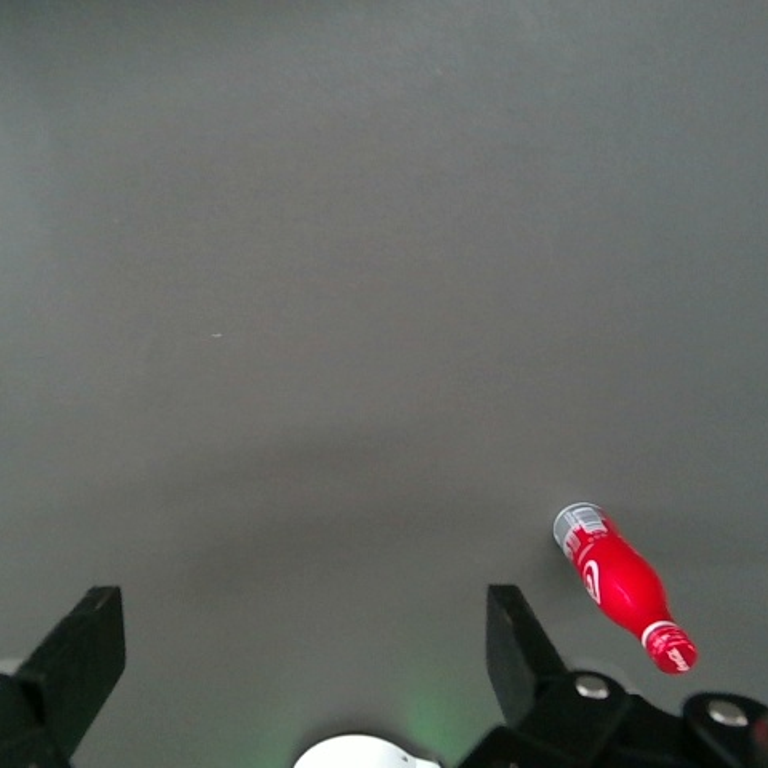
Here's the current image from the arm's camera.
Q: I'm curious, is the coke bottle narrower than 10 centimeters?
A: Yes.
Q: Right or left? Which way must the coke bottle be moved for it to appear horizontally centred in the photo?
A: Left.
